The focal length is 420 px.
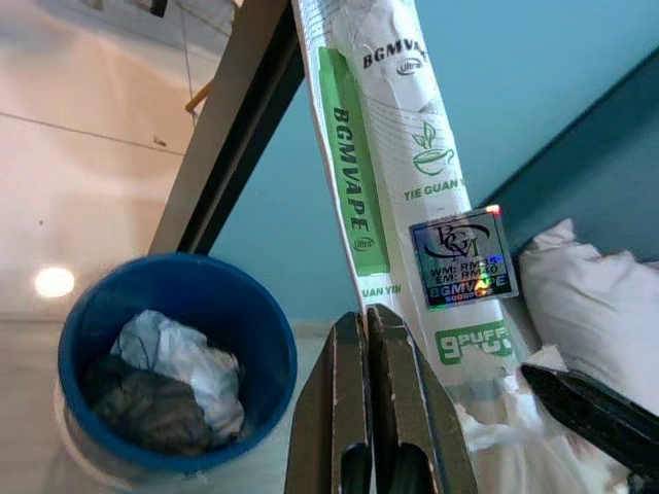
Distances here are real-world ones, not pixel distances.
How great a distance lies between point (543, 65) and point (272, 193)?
399mm

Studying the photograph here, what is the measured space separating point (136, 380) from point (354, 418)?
64.1cm

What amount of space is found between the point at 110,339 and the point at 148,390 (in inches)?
4.47

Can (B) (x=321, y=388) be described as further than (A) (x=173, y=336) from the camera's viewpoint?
No

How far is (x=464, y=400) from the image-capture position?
0.395 feet

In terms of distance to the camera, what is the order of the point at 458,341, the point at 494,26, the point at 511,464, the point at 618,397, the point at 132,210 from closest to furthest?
the point at 458,341
the point at 618,397
the point at 494,26
the point at 511,464
the point at 132,210

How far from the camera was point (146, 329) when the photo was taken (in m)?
0.652

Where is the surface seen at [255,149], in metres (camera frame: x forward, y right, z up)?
(0.540, -0.100, 0.122)

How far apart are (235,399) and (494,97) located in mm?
588

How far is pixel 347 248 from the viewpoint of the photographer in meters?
0.130

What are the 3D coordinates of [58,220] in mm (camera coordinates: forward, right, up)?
(864, -572, 49)

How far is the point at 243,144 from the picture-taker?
21.45 inches

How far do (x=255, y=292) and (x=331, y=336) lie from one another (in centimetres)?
58.8

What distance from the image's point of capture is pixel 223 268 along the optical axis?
0.655 m

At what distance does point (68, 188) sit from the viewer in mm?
916

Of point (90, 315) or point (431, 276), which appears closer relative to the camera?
point (431, 276)

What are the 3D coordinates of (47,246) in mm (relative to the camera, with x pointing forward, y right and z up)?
(824, -567, -5)

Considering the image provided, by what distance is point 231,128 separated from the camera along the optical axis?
561 mm

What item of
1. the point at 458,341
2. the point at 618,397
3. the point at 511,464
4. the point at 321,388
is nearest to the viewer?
the point at 321,388

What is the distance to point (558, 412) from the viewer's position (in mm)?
231

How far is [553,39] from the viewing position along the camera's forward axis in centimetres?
51.2

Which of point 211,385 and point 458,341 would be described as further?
point 211,385

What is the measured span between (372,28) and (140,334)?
0.639m
